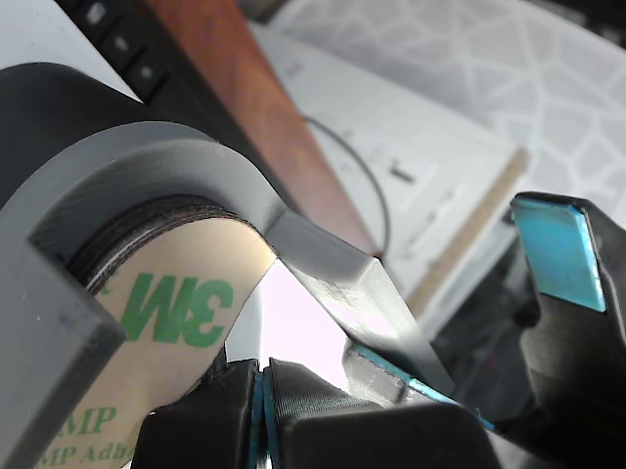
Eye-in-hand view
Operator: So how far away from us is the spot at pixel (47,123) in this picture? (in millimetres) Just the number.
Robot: 101
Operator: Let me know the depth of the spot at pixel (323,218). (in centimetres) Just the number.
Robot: 74.8
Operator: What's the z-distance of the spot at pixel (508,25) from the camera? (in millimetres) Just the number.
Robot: 2045
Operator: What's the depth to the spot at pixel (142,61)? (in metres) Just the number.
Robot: 0.451
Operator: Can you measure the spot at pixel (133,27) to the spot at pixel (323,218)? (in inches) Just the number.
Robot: 14.3
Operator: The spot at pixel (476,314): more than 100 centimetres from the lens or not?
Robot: yes
